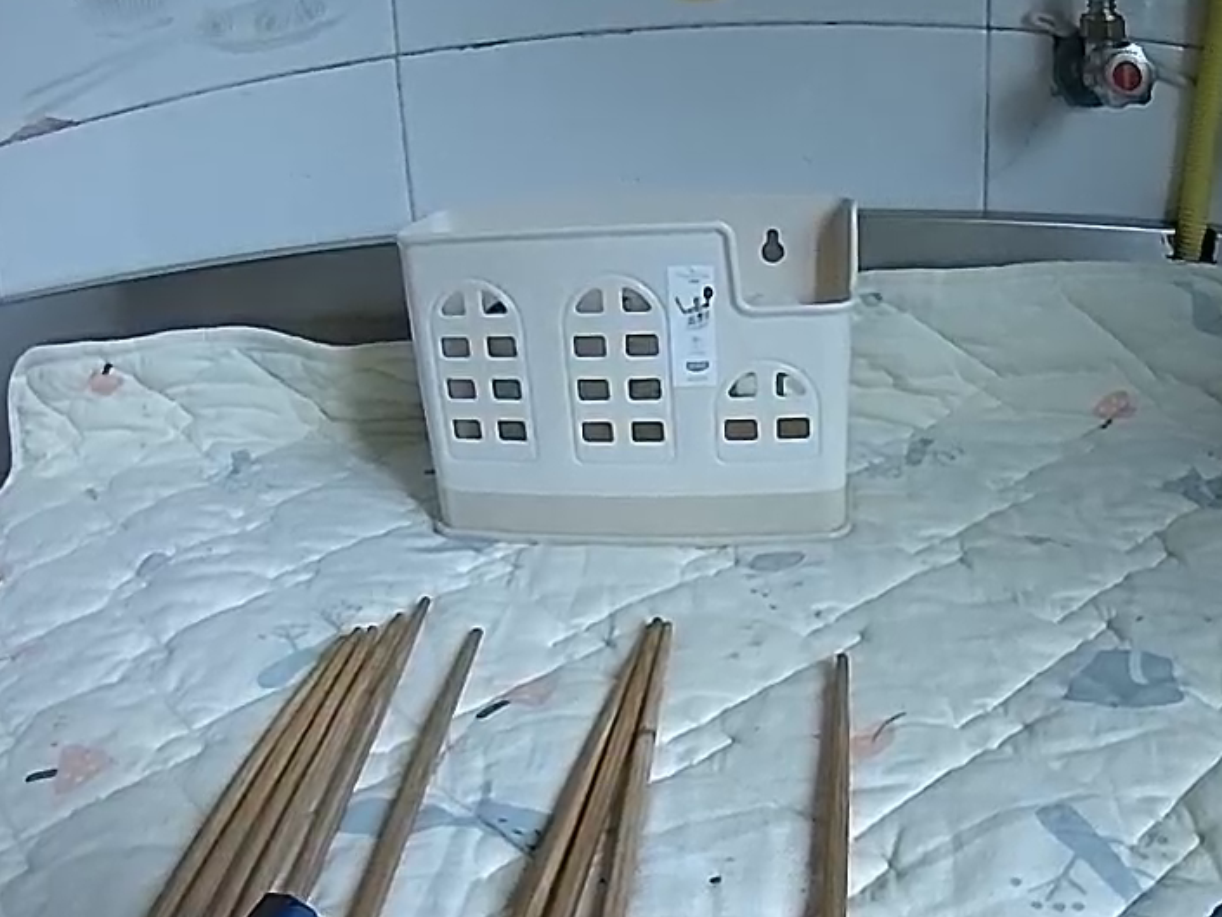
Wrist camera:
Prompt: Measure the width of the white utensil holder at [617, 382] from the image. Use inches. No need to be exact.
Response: 7 inches

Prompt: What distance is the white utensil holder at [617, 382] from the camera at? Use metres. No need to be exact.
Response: 0.44 metres

